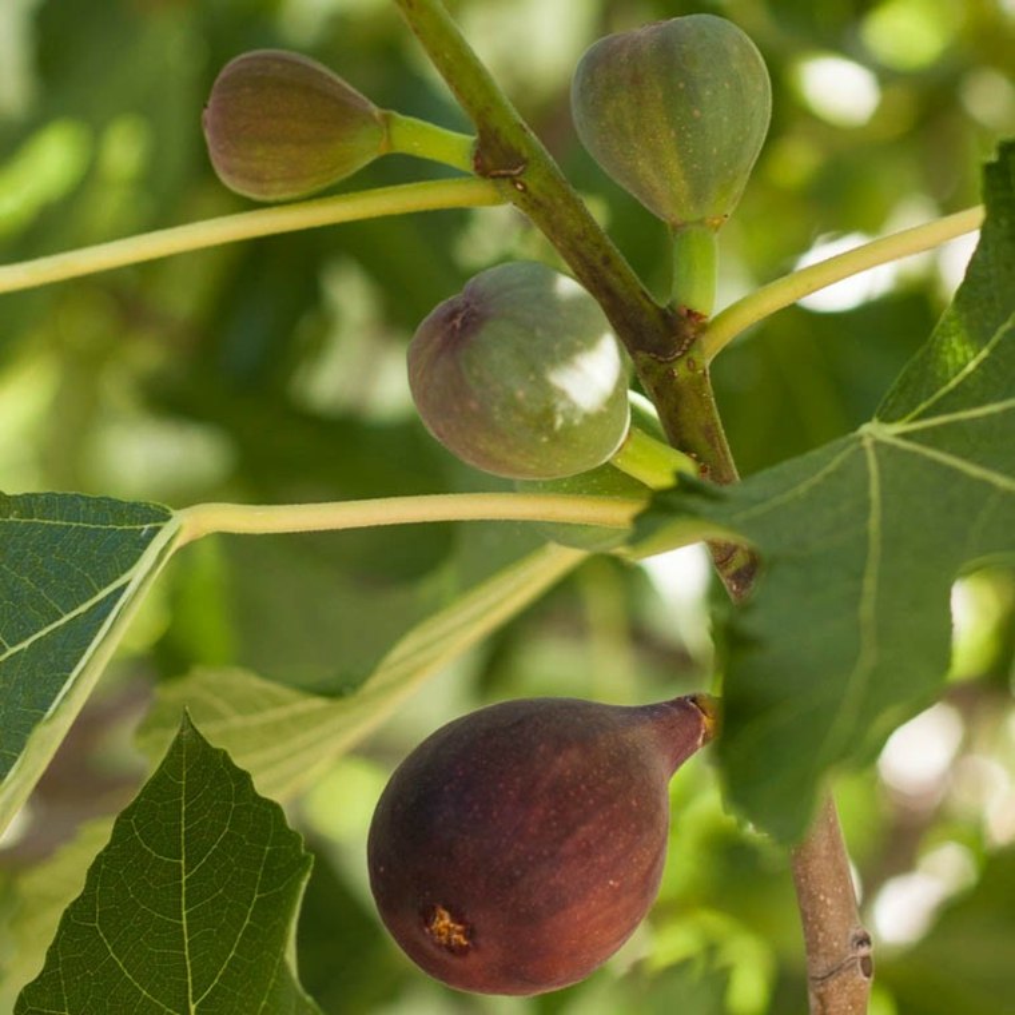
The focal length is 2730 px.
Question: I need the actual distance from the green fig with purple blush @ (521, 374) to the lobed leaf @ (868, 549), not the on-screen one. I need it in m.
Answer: around 0.056 m

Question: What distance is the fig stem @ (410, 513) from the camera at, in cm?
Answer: around 42.9 cm

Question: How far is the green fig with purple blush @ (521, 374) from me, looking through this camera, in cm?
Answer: around 39.4 cm

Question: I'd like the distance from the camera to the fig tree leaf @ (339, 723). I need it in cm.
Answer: around 51.5 cm

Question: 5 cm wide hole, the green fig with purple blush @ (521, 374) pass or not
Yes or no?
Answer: yes

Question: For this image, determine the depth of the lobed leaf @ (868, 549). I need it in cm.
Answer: around 39.0 cm

